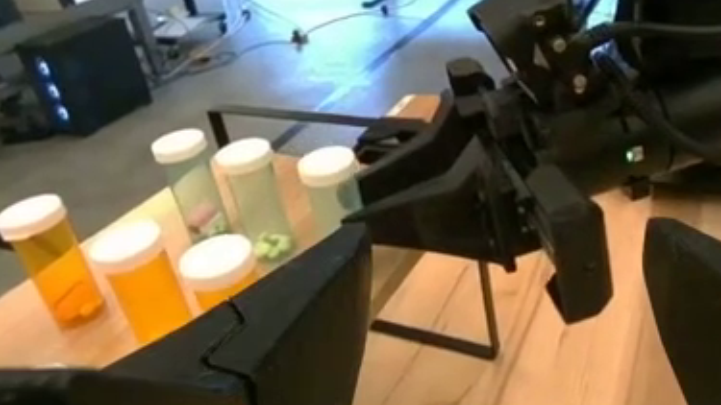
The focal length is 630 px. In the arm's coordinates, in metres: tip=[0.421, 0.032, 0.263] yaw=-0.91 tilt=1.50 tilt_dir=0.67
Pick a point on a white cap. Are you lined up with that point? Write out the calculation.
White cap: pixel (33, 214)
Spot straight below the gripper: below the picture
Gap right in the picture ≈ -0.208 m
Gap up in the picture ≈ 0.150 m
Picture right, in the arm's axes = (cos(yaw), sin(yaw)) = (cos(-0.91), sin(-0.91)) = (0.614, -0.790)
Picture up, in the arm's axes = (-sin(yaw), cos(yaw)) = (0.790, 0.614)
Move = gap right · picture right + gap up · picture up = -0.208 · (0.614, -0.790) + 0.150 · (0.790, 0.614) = (-0.009, 0.256) m
New position = tip + move = (0.421, 0.032) + (-0.009, 0.256) = (0.412, 0.288) m
Distance to move = √((-0.009)² + 0.256²) = 0.256 m
Lined up (within 0.02 m)? 0.256 ≥ 0.02, so no
